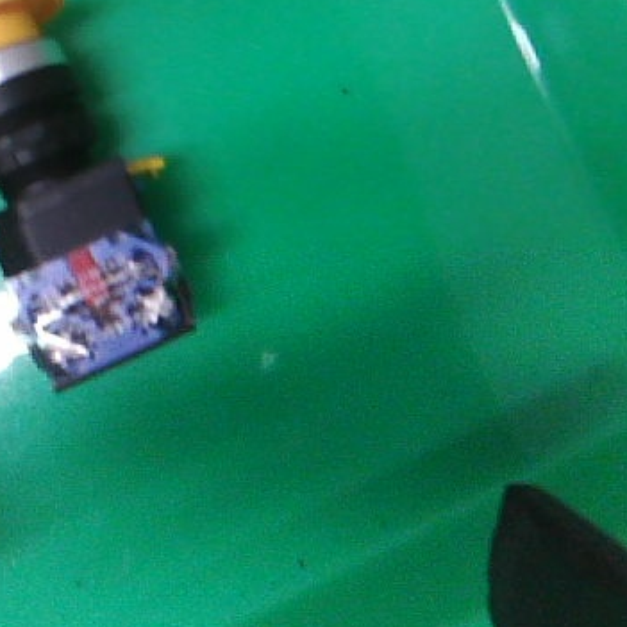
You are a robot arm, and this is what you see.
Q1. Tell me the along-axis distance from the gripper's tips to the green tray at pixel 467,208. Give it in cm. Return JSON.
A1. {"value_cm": 11.8}

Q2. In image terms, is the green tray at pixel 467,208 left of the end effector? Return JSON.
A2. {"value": false}

